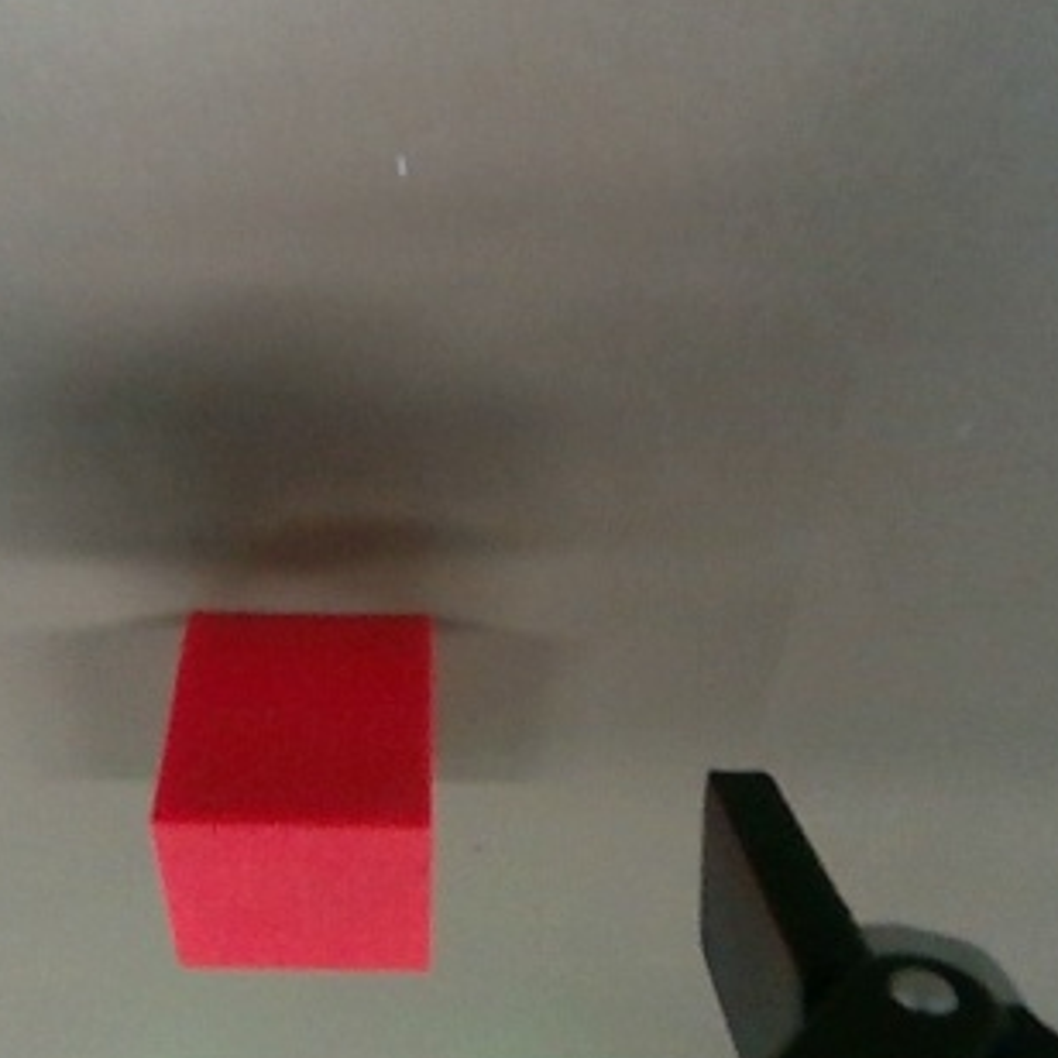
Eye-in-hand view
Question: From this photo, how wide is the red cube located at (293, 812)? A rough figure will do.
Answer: About 4 cm

